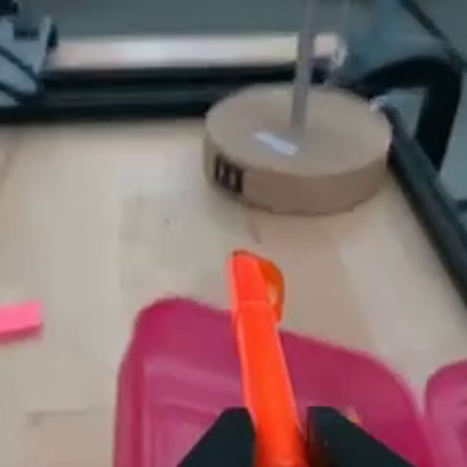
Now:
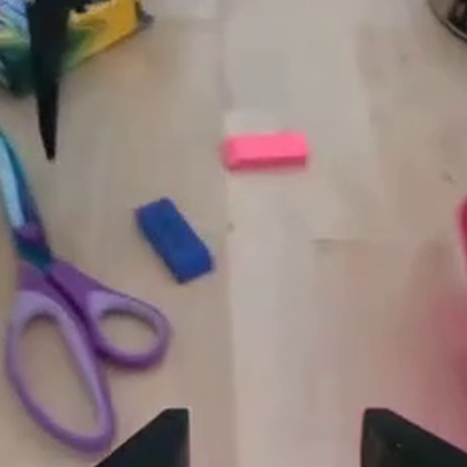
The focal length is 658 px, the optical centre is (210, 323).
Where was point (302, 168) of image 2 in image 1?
[36, 339]
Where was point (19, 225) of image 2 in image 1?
out of view
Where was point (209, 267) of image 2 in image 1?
out of view
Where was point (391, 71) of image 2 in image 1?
[153, 235]
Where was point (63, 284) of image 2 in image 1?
out of view
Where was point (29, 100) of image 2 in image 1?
out of view
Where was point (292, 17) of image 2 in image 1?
[65, 196]
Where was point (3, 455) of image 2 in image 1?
out of view
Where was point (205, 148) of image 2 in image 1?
out of view
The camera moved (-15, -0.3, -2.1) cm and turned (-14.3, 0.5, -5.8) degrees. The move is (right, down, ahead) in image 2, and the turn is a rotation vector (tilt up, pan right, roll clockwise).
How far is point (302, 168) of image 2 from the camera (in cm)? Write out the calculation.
Match in image 1: (36, 339)
Lens distortion: small
With the camera's turn undone = (36, 339) rotated by (14.3, -0.5, 5.8) degrees = (32, 153)
Parallax in x = 32 - 302 = -270 px
Pixels from centre = 32 - 210 = -178 px
Depth = (focal length * move right - pixels from centre * move ahead) / parallax = (658 * (-15) - (-178) * (-2.1)) / (-270) = (-9870 - 373.8) / (-270) = -10243.8 / (-270) = 37.9 cm
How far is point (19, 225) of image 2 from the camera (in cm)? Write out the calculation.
Match in image 1: out of view, so can't triangulate
Estimated depth ~ 32.8 cm
